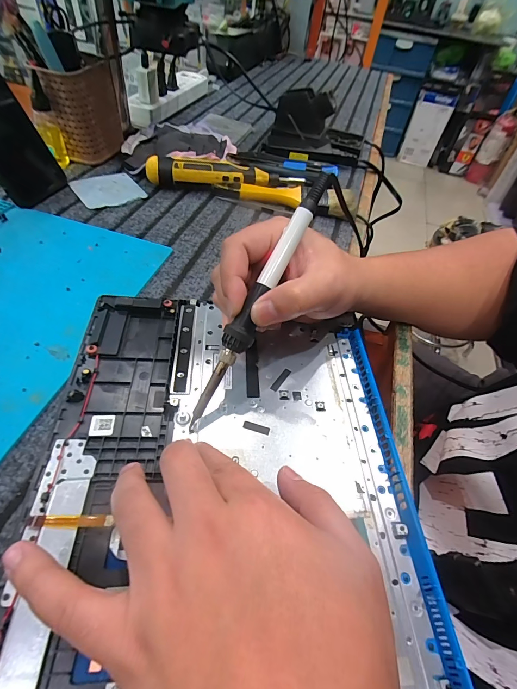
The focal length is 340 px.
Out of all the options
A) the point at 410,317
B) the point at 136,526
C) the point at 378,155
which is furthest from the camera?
the point at 378,155

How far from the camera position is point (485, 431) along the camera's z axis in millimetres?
281

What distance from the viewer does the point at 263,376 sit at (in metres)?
0.280

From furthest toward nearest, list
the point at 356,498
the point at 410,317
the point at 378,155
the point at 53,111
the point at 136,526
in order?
the point at 378,155 > the point at 53,111 > the point at 410,317 > the point at 356,498 > the point at 136,526

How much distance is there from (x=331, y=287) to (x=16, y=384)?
24.1 cm

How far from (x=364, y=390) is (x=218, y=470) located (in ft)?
0.483

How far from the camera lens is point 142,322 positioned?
30.5cm

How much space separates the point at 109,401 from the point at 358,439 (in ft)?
0.614

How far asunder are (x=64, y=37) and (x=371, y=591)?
2.088 ft

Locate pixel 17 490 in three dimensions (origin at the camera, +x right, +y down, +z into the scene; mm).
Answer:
(-149, 91, 212)

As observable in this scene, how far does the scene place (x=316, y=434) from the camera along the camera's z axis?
25.2 centimetres

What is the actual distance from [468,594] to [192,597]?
0.675 ft

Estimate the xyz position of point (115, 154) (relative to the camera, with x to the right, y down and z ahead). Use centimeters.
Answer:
(-21.3, -28.4, 50.9)

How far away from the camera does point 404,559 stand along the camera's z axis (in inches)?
8.10

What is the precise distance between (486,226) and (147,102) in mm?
1175

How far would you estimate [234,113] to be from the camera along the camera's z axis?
0.714 metres

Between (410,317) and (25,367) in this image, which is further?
(410,317)

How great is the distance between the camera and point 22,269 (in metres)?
0.334

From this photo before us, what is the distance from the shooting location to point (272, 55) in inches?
43.52

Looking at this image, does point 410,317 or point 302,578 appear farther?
point 410,317

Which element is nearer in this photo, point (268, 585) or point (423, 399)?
point (268, 585)

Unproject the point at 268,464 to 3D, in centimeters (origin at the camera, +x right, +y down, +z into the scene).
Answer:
(0.7, 8.3, 23.3)

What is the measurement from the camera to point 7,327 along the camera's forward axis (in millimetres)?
286
